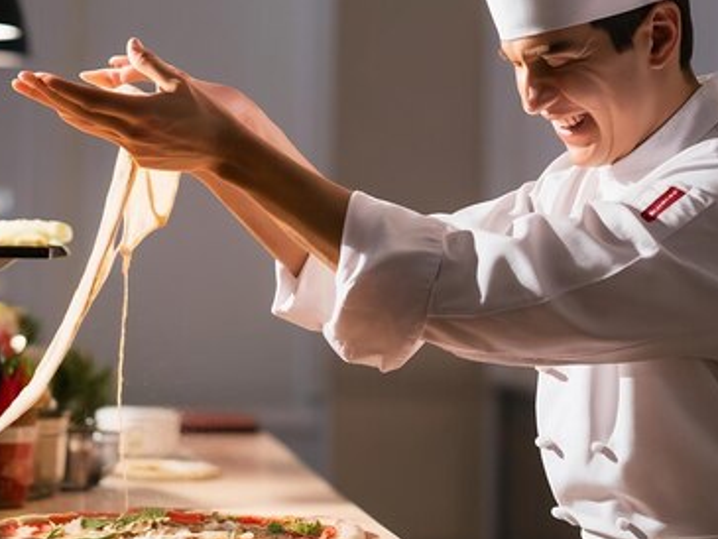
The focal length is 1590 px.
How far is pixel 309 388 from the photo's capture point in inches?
234

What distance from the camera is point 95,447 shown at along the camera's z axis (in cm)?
282

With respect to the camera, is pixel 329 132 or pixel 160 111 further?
pixel 329 132

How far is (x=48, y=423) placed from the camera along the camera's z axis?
8.89 ft

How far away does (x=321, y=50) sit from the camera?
19.4 ft

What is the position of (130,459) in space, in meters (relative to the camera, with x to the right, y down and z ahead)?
(-0.45, 0.37, 3.13)

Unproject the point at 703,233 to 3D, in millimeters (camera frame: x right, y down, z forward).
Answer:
(367, -39, 1688)

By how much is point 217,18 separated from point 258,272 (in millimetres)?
964

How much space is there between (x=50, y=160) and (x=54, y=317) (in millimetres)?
584

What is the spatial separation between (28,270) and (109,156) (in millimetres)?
515

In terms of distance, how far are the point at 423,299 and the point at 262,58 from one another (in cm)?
447

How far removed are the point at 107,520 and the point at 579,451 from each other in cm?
61

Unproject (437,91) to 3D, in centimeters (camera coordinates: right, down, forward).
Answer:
(30, -67, 593)

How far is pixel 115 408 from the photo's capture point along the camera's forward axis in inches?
124

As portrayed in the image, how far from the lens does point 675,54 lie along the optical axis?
197 cm

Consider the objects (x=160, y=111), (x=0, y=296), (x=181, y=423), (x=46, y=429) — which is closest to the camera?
(x=160, y=111)

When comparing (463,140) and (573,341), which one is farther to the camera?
(463,140)

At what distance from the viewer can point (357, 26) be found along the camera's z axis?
5830 millimetres

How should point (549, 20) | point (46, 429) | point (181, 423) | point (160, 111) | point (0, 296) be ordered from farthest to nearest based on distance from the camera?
point (0, 296) > point (181, 423) > point (46, 429) > point (549, 20) > point (160, 111)

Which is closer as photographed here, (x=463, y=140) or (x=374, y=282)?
(x=374, y=282)

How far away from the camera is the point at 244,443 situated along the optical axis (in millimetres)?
3719

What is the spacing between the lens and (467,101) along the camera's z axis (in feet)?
19.6

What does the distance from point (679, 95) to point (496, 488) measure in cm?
405
